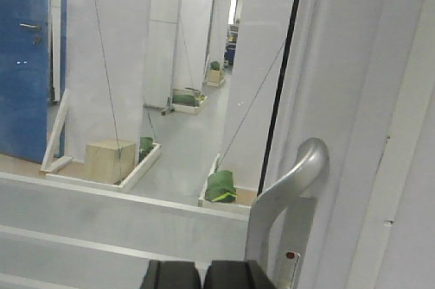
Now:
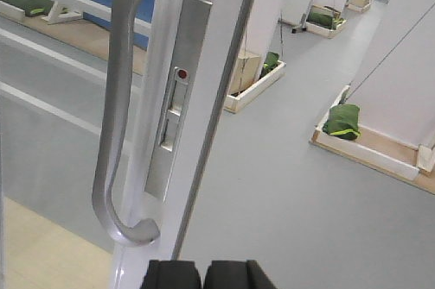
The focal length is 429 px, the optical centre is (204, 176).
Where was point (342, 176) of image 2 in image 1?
[230, 237]
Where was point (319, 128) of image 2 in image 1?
[202, 198]
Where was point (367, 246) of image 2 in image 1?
out of view
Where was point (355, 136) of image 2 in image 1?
[233, 198]
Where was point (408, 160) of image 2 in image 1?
hidden
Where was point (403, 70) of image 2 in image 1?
[258, 133]
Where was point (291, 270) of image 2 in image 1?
out of view
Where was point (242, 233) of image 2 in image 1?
out of view
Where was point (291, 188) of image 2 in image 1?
hidden
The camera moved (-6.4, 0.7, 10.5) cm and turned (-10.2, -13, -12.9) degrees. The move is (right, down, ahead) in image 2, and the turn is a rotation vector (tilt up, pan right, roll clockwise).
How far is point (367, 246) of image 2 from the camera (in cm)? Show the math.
Same point in image 1: out of view, so can't triangulate
Estimated depth ≈ 187.1 cm
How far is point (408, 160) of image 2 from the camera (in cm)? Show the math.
Same point in image 1: hidden, so can't triangulate
Estimated depth ≈ 269.8 cm
